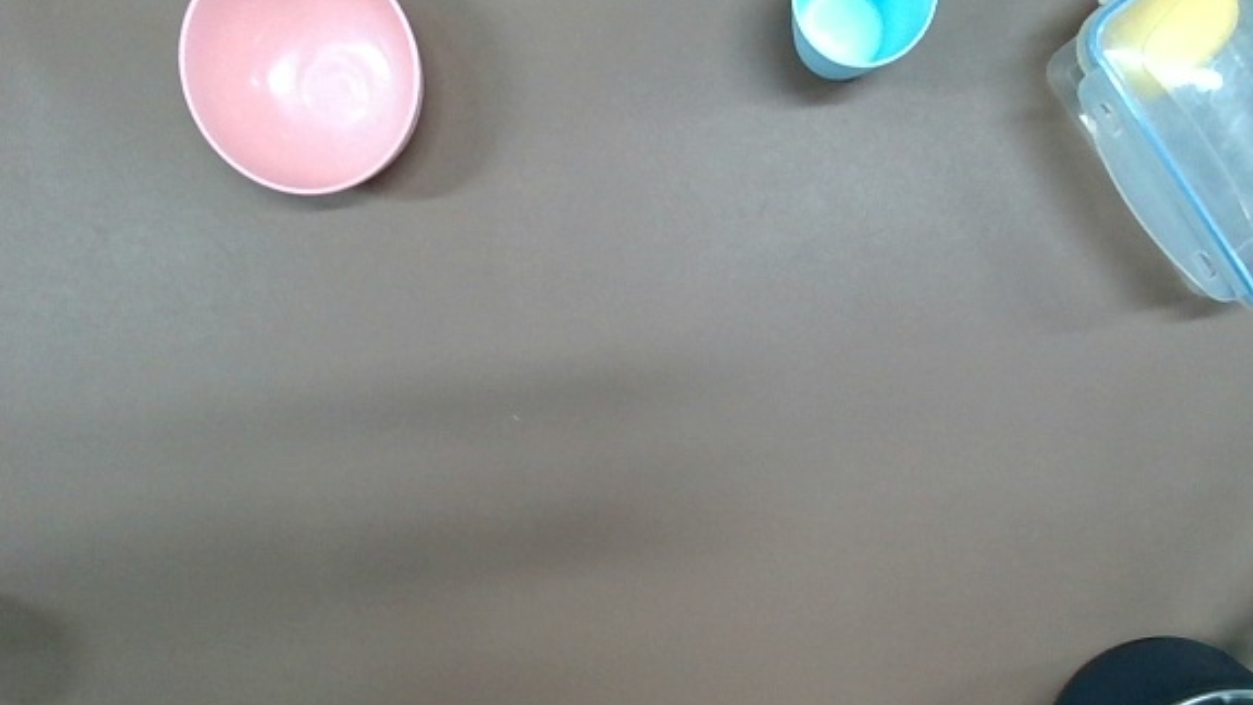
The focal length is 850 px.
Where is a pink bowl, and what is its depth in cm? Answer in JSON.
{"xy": [296, 44], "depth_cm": 49.7}
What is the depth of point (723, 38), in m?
0.514
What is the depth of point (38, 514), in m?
0.566
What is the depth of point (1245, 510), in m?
0.569
